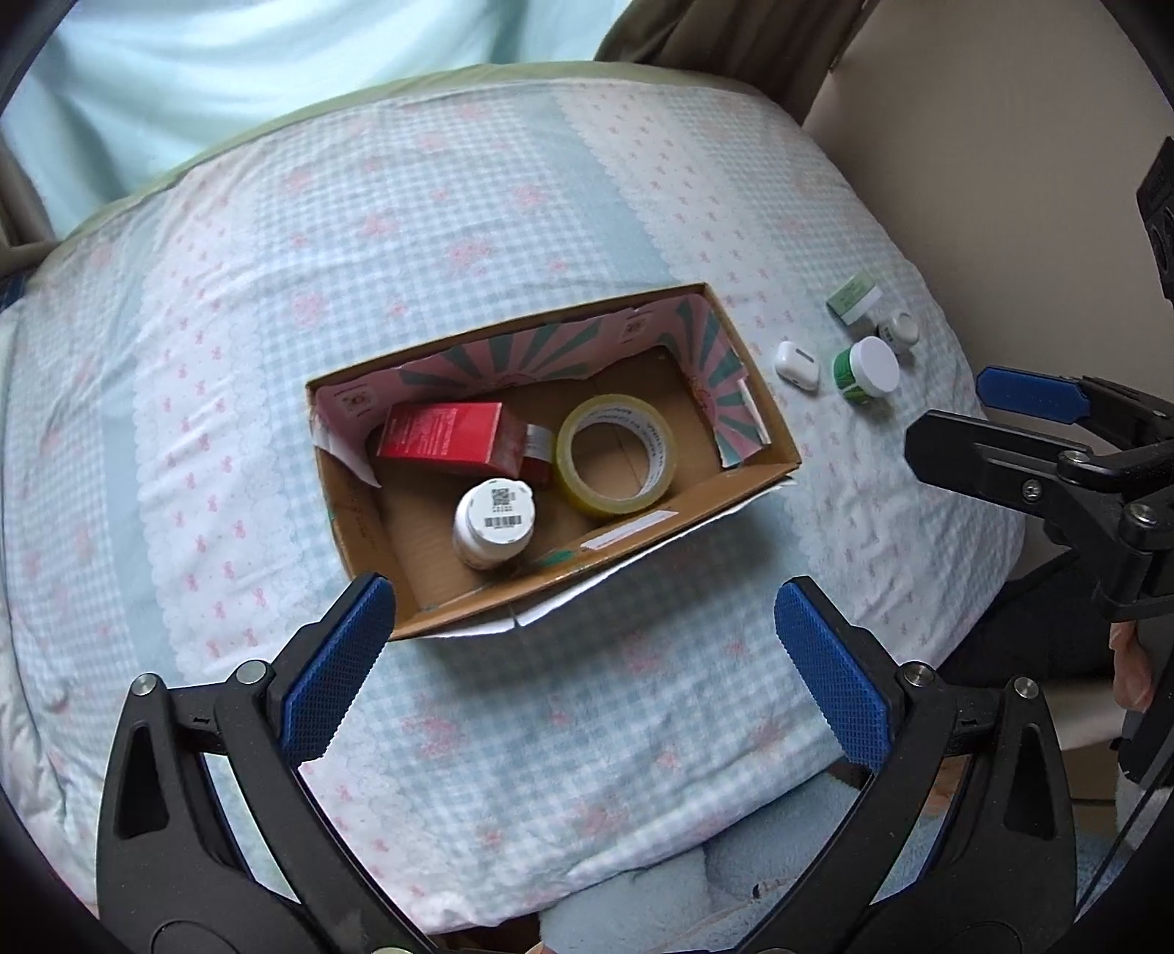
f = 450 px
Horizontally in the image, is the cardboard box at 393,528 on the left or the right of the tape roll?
Left.
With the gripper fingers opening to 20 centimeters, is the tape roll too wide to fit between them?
No.
